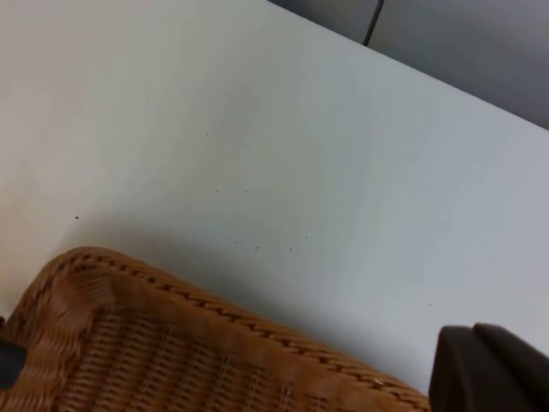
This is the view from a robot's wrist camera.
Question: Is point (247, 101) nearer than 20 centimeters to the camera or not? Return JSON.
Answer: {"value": false}

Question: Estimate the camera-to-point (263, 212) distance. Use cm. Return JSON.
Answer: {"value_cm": 41.4}

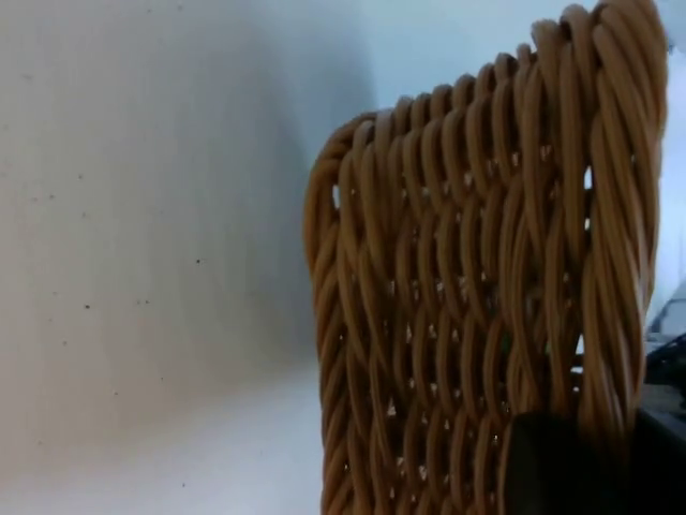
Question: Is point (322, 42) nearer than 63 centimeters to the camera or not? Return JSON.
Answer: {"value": true}

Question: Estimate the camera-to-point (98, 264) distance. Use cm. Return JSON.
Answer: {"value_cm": 24.7}

